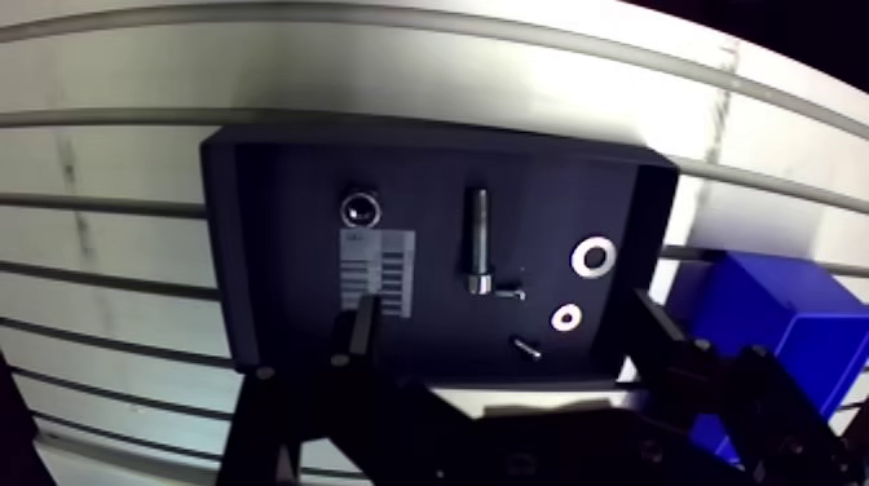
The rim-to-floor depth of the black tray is 2.4 cm.
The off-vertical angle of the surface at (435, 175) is 88 degrees.
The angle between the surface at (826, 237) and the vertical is 90 degrees.
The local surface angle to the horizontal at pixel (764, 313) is 86 degrees.
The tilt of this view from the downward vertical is 27 degrees.
